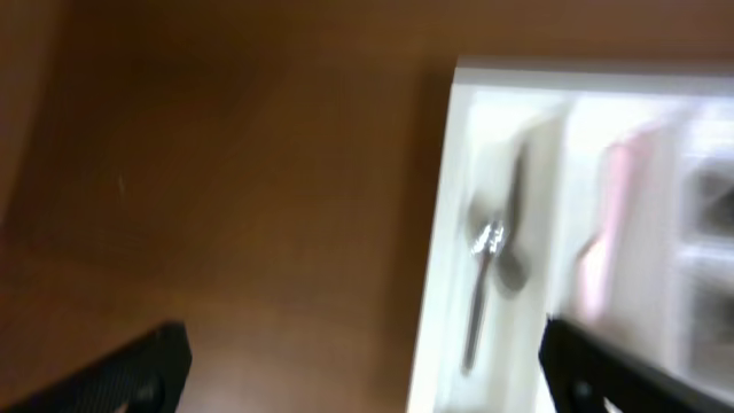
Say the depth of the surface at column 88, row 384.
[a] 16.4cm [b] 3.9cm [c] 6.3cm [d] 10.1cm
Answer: c
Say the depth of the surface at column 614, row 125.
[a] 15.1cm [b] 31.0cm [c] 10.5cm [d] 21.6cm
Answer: b
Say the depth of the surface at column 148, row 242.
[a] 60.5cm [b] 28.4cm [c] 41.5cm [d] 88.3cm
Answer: c
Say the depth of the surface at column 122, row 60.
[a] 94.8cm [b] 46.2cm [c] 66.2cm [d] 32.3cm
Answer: b
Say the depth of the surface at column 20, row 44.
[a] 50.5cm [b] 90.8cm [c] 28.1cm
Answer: a
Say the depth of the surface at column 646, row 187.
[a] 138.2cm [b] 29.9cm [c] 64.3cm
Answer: b
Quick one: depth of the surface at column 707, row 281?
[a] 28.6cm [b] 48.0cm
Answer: a
